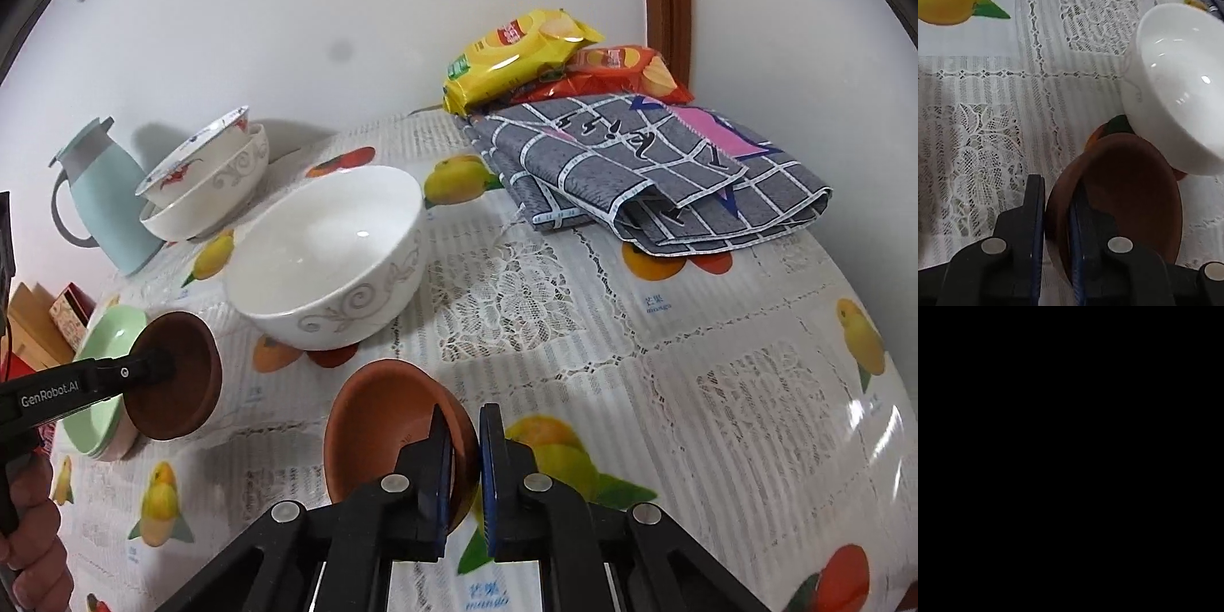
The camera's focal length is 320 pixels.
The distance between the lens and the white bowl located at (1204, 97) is 0.23 m.
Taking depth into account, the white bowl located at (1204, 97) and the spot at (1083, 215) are 0.18 m apart.
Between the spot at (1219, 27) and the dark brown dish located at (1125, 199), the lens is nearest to the dark brown dish located at (1125, 199).
